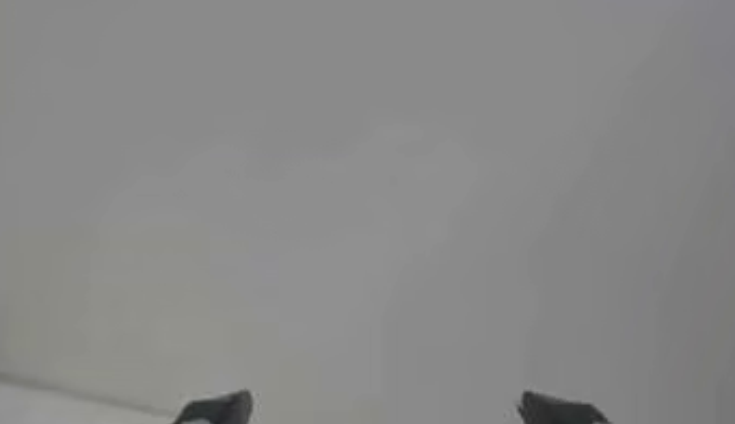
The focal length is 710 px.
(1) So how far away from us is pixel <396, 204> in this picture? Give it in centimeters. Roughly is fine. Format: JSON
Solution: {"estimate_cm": 52}
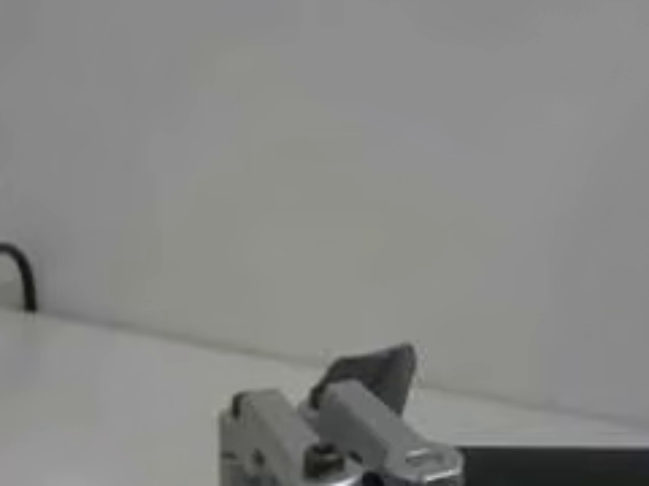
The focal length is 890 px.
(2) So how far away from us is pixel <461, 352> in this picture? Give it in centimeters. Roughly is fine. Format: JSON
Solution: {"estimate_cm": 56}
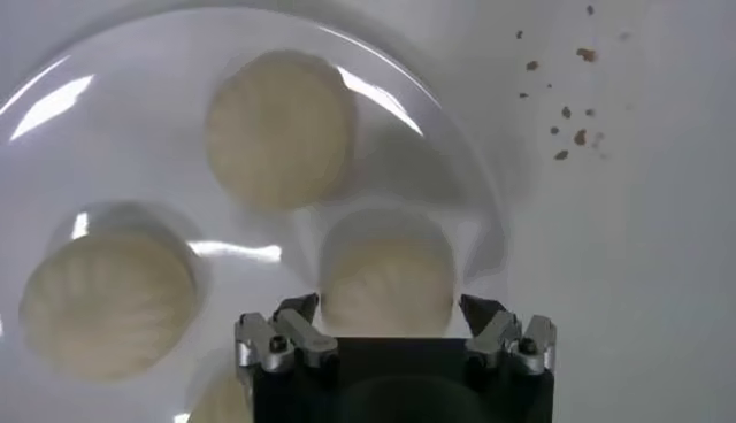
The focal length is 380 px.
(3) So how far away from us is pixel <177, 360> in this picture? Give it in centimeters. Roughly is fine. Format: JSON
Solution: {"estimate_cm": 23}
